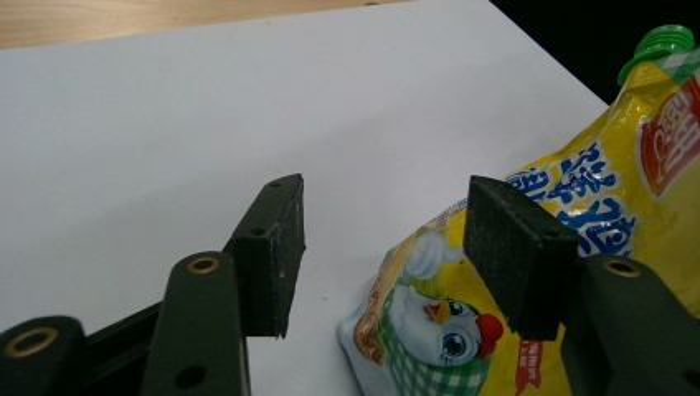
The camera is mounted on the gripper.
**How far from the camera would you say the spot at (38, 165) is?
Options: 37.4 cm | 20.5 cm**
20.5 cm

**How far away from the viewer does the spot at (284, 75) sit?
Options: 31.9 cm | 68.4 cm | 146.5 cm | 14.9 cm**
31.9 cm

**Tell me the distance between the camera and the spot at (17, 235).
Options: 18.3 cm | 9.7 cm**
18.3 cm

